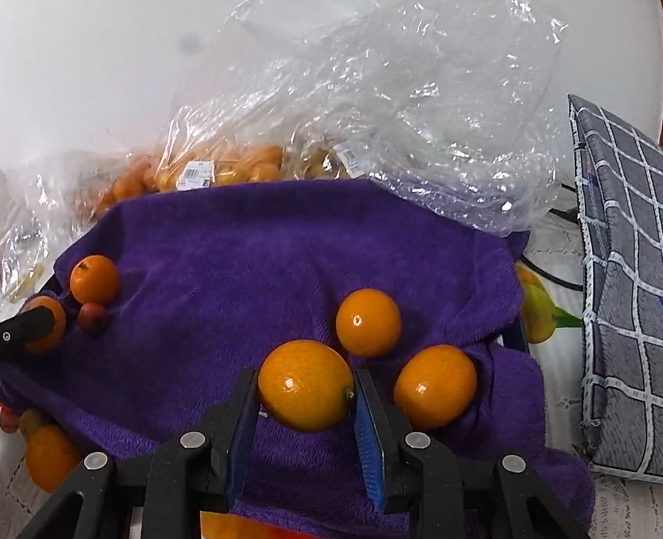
est. distance the smooth orange fruit at (305,384) to pixel (442,282): 4.7 in.
sensor-to-smooth orange fruit at (305,384) distance: 4.0 in.
distance camera to pixel (302,115): 12.1 in.
pixel (378,55) z distance from camera: 9.1 in.
pixel (294,410) depth value: 3.9 in.
depth to pixel (317,158): 10.8 in.
distance from camera to pixel (288,322): 7.0 in.
